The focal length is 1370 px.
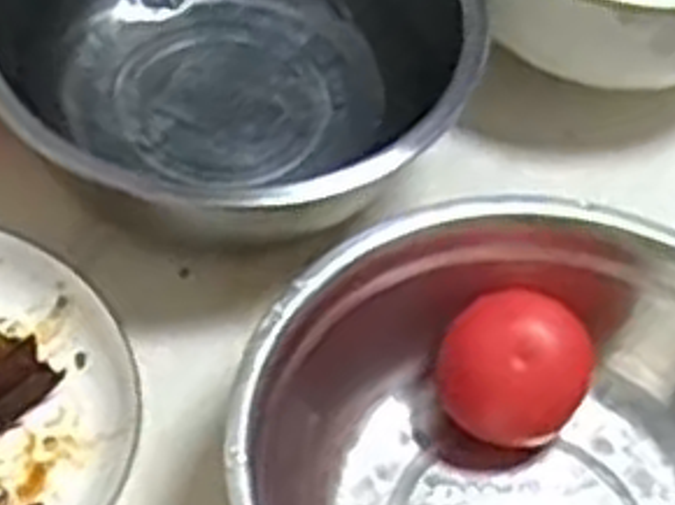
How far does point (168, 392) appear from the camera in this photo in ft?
1.977

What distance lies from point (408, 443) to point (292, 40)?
24.4 cm

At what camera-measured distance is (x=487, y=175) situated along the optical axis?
28.42 inches

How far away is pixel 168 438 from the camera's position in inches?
23.23

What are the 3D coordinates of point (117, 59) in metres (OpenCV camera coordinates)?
(-0.116, -0.101, 0.720)

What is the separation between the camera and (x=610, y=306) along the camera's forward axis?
62.5cm

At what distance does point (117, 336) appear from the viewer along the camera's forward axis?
23.61 inches

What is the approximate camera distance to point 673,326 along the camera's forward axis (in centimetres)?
61.3

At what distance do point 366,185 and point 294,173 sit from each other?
0.040 m

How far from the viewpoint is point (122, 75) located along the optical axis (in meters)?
0.716

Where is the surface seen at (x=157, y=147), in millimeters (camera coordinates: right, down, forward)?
(-93, -54, 703)

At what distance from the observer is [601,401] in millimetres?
635

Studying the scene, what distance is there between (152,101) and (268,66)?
0.214 ft

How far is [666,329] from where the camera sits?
2.019 feet

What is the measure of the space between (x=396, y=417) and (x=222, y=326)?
0.295 feet

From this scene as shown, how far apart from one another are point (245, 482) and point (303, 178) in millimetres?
219

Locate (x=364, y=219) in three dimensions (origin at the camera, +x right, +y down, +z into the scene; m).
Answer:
(0.013, -0.016, 0.685)
